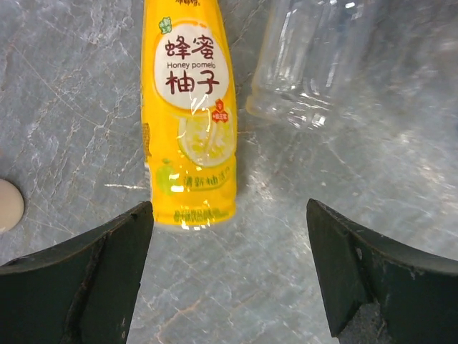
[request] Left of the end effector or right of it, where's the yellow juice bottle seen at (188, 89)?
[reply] left
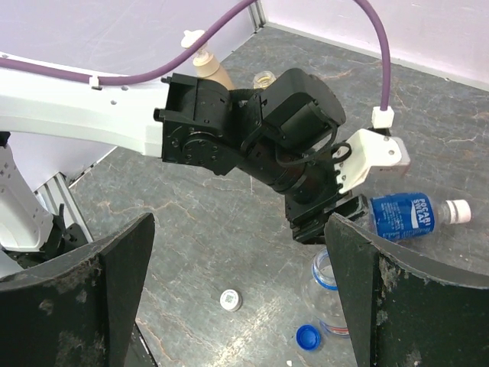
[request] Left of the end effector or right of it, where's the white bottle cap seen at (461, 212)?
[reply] right
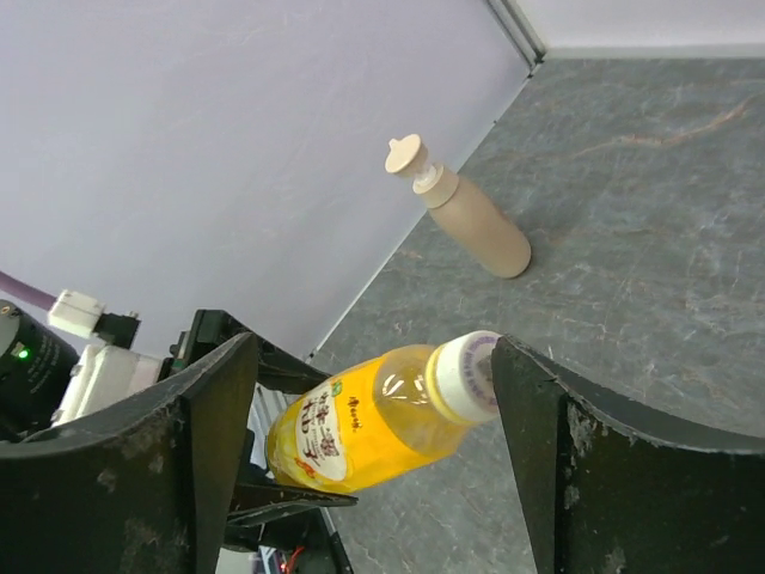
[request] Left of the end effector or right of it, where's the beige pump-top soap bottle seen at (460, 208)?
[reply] right
